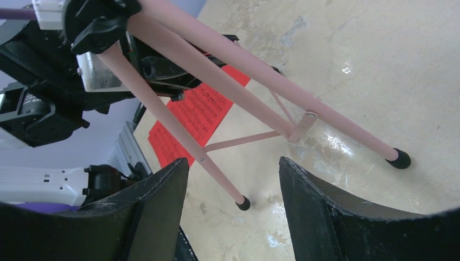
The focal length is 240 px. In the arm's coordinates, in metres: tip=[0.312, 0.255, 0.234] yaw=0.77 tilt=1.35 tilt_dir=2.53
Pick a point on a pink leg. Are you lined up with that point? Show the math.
Pink leg: at (112, 57)
Going straight down, the gripper lands at: (343, 213)
Gap right in the image ≈ -0.040 m
Gap up in the image ≈ 0.071 m
Image right, in the arm's axes = (cos(yaw), sin(yaw)) = (cos(0.77), sin(0.77)) = (0.718, 0.696)
Image up, in the arm's axes = (-sin(yaw), cos(yaw)) = (-0.696, 0.718)
Move = gap right × image right + gap up × image up = -0.040 × (0.718, 0.696) + 0.071 × (-0.696, 0.718) = (-0.078, 0.023) m
Target = tip + move = (0.312, 0.255) + (-0.078, 0.023) = (0.234, 0.278) m
Length of the move = √((-0.078)² + 0.023²) = 0.081 m
Lined up (within 0.02 m)? 0.081 ≥ 0.02, so no
